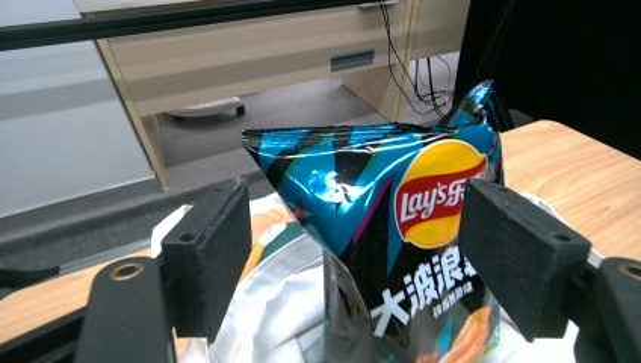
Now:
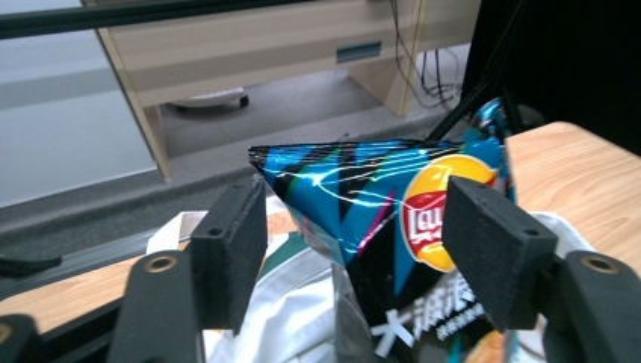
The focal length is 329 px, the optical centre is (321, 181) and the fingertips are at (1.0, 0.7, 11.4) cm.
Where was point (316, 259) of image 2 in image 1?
[313, 245]
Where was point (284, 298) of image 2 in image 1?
[283, 282]
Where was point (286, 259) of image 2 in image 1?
[284, 244]
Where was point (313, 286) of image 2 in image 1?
[311, 271]
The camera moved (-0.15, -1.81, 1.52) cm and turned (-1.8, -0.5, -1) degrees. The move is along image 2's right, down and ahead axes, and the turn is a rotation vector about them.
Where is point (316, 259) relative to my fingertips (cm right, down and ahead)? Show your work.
Match in image 1: (313, 245)
Lens distortion: small
With the camera's turn undone = (313, 245) rotated by (1.8, 0.5, 1) degrees = (315, 234)
Parallax in y = 234 - 259 = -25 px
Pixels from centre = 234 - 181 = 53 px
Depth = (focal length · move down - pixels from centre · move ahead) / parallax = (329 · (-1.81) - 53 · 1.52) / (-25) = (-595.49 - 80.56) / (-25) = -676.05 / (-25) = 27.0 cm
Right of the camera = (x - centre x) · depth / focal length = (316 - 321) · 27.0 / 329 = -0.4 cm
Down from the camera = (y - centre y) · depth / focal length = (259 - 181) · 27.0 / 329 = 6.4 cm
Offset = (right, down, depth) - fingertips = (-0.4, 6.4, 27.0) - (1.0, 0.7, 11.4) = (-1.4, 5.7, 15.6) cm
Would closing now pinch that exact spot? no
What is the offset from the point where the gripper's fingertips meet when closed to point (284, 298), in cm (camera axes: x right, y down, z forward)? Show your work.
Match in image 1: (283, 282)
Lens distortion: small
With the camera's turn undone = (283, 282) rotated by (1.8, 0.5, 1) degrees = (285, 270)
Parallax in y = 270 - 298 = -28 px
Pixels from centre = 270 - 181 = 89 px
Depth = (focal length · move down - pixels from centre · move ahead) / parallax = (329 · (-1.81) - 89 · 1.52) / (-28) = (-595.49 - 135.28) / (-28) = -730.77 / (-28) = 26.1 cm
Right of the camera = (x - centre x) · depth / focal length = (284 - 321) · 26.1 / 329 = -2.9 cm
Down from the camera = (y - centre y) · depth / focal length = (298 - 181) · 26.1 / 329 = 9.3 cm
Offset = (right, down, depth) - fingertips = (-2.9, 9.3, 26.1) - (1.0, 0.7, 11.4) = (-3.9, 8.6, 14.7) cm
Would closing now pinch that exact spot? no
